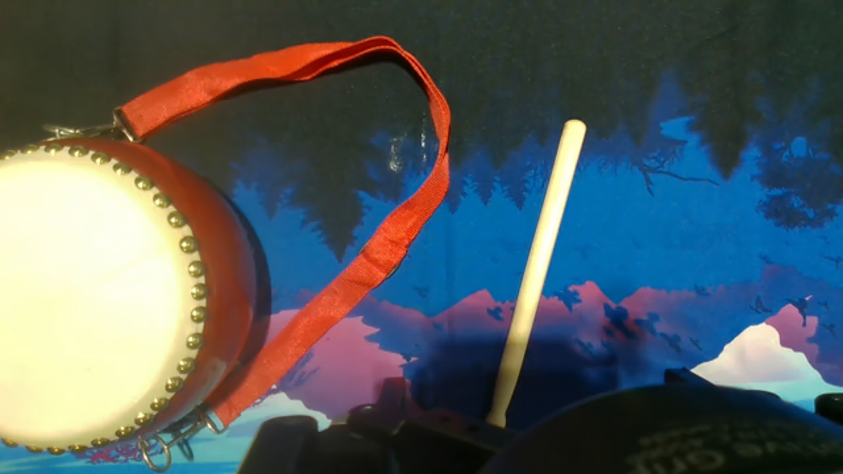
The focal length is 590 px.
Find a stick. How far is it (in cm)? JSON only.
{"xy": [574, 127], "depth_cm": 41.9}
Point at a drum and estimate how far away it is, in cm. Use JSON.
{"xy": [127, 261], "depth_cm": 31.2}
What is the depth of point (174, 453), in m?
0.425
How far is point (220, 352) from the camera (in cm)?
35.1
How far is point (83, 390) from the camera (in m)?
0.313
